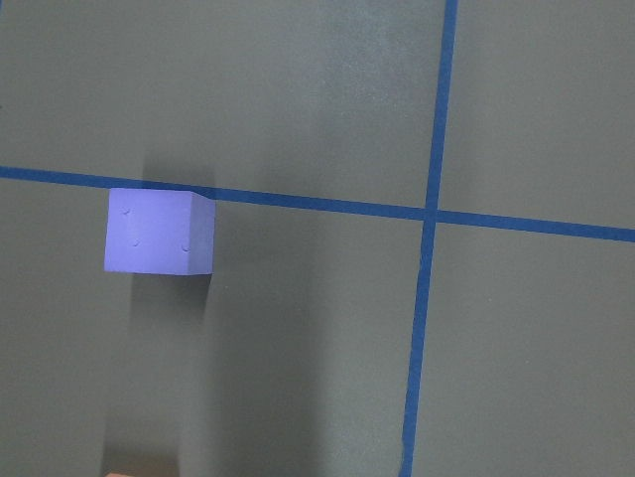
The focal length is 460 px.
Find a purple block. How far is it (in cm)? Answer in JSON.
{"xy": [160, 233], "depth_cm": 32.7}
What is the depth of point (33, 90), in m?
0.401
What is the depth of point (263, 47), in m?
0.392
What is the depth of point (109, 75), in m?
0.398
